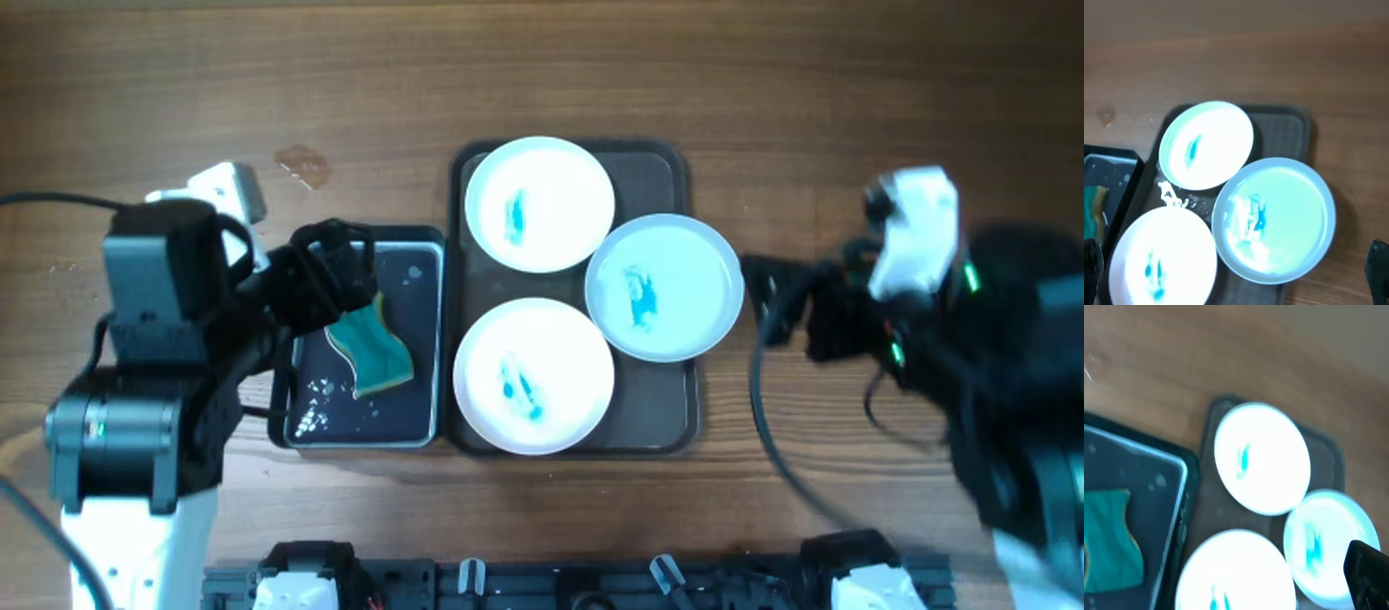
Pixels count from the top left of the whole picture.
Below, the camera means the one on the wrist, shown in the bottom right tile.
Estimate how much forward motion is left before the fingertips draw level with the plates located at [1263, 457]. A rough figure will do. Don't use digits.
thirty-five centimetres
Does reaching the plates located at [1263, 457] mean moving the hand left or right?
right
